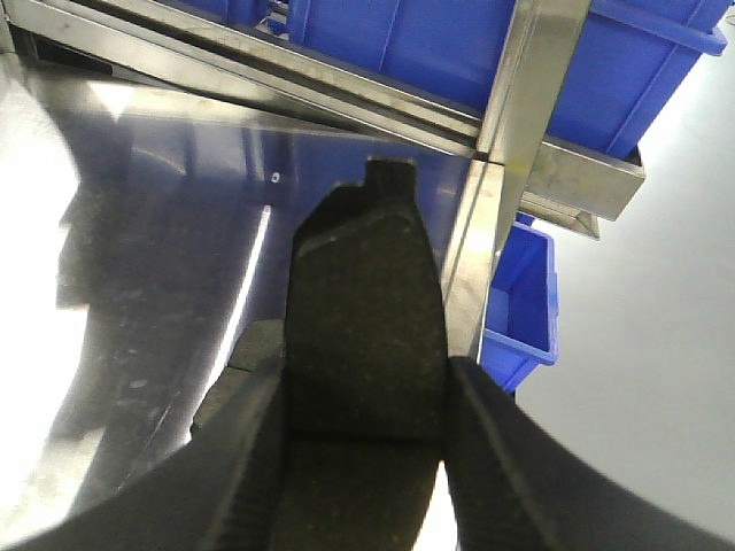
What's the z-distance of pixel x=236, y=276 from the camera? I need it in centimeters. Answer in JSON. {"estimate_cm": 43.9}
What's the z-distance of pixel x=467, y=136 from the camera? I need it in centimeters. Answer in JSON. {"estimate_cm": 64.9}
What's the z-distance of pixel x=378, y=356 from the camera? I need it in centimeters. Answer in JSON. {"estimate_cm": 11.2}
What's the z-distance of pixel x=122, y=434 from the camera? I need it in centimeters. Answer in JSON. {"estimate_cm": 33.4}
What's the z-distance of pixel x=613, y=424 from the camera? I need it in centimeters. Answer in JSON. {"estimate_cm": 123.9}
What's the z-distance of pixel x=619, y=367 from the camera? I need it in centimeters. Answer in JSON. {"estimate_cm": 135.4}
